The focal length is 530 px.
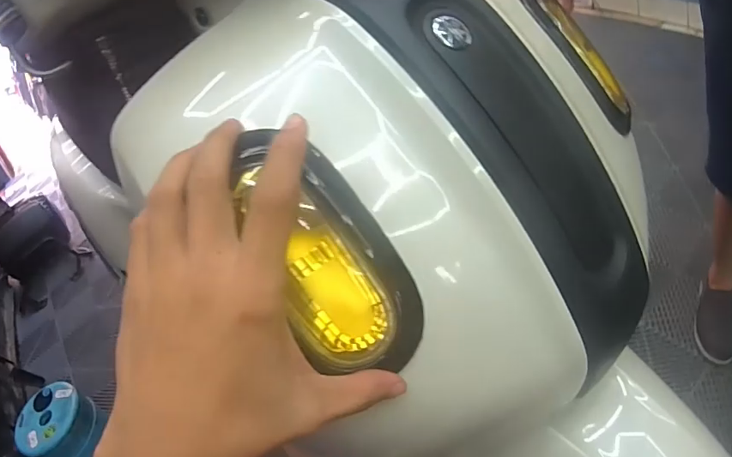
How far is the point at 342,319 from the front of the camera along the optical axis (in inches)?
10.43

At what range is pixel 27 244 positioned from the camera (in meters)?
1.91

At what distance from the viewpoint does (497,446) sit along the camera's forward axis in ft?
1.29

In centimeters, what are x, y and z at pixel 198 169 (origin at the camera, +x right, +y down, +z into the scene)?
(-7.9, -2.9, 24.0)

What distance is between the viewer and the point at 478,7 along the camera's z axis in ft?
1.02

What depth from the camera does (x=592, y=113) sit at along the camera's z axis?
14.10 inches

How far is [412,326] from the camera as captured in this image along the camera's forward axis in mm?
279

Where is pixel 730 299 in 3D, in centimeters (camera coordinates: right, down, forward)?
(83.9, 14.2, 99.4)

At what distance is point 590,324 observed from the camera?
1.008ft

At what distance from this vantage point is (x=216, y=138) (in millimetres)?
253

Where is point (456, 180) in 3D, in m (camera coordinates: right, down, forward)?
(0.049, -0.026, 0.282)

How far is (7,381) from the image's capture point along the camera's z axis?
129.8 centimetres
